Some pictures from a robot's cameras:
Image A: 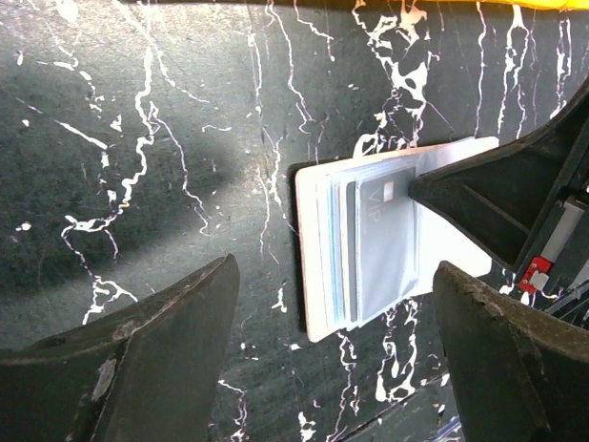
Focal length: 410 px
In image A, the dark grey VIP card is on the right.
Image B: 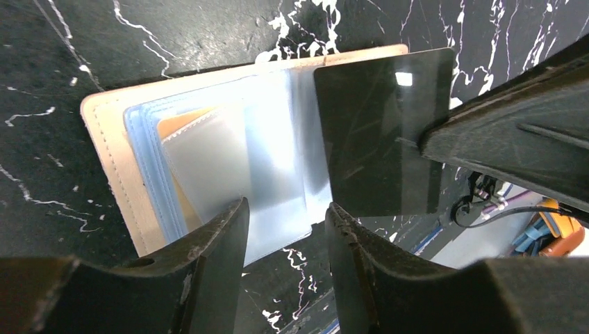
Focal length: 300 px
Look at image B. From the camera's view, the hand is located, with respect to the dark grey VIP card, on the left.
